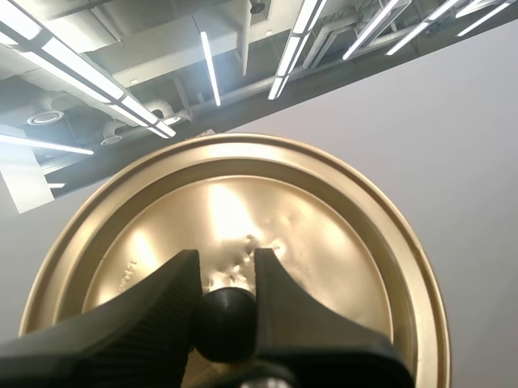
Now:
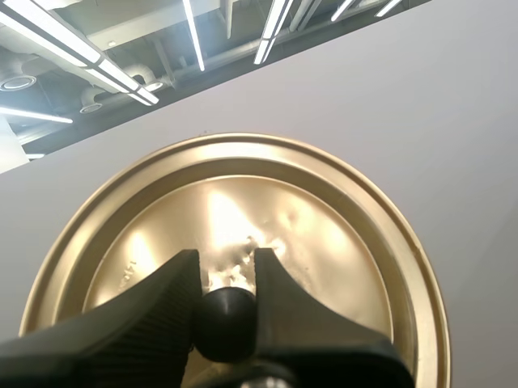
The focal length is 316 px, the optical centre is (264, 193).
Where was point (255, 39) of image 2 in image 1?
[269, 76]
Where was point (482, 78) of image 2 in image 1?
[492, 120]
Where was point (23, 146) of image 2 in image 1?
[46, 176]
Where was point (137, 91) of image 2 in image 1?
[155, 125]
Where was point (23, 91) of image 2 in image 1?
[51, 125]
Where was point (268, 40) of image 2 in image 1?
[282, 78]
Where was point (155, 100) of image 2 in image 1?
[172, 133]
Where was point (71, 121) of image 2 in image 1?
[92, 153]
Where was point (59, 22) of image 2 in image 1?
[88, 63]
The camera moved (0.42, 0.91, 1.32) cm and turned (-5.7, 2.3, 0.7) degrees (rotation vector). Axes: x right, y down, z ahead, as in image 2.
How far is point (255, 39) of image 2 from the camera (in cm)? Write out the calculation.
Same point in image 1: (269, 76)
Lens distortion: small
With the camera's turn undone = (269, 76) rotated by (5.7, -2.3, -0.7) degrees = (255, 39)
Disparity in x = 255 - 255 = 0 px, too small to triangulate
Depth by eye: about 433.8 cm
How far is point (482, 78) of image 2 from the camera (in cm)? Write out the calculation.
Same point in image 1: (492, 120)
Lens distortion: small
With the camera's turn undone = (492, 120) rotated by (5.7, -2.3, -0.7) degrees = (478, 86)
Disparity in y = 86 - 78 = 8 px, too small to triangulate
Depth by eye: about 48.9 cm
